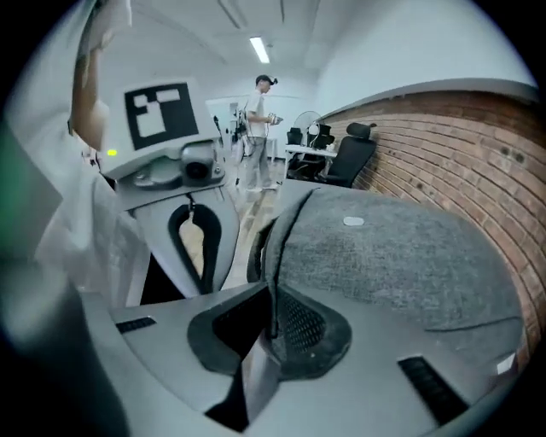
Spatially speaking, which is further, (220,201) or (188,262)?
(220,201)

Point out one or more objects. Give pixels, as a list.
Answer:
- bag (384, 248)

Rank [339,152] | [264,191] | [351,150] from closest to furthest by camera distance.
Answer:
[351,150], [339,152], [264,191]

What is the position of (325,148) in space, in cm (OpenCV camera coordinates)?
(79.3, -108.3, 173.5)

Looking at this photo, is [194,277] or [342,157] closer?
[194,277]

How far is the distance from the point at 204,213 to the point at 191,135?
0.07 metres

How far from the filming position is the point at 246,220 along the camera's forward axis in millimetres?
1484

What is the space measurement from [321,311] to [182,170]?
136mm

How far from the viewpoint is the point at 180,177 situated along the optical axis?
0.301ft

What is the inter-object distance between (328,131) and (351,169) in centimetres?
122.3

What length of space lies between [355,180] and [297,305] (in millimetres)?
1570

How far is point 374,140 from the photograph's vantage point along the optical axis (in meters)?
0.91

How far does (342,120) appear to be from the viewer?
1.60m

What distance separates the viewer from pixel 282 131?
11.583 ft

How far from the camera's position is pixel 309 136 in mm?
1617

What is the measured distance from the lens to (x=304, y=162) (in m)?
1.47

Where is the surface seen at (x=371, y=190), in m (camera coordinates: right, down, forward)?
(0.884, -0.257, 0.982)

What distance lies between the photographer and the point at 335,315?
0.05 meters
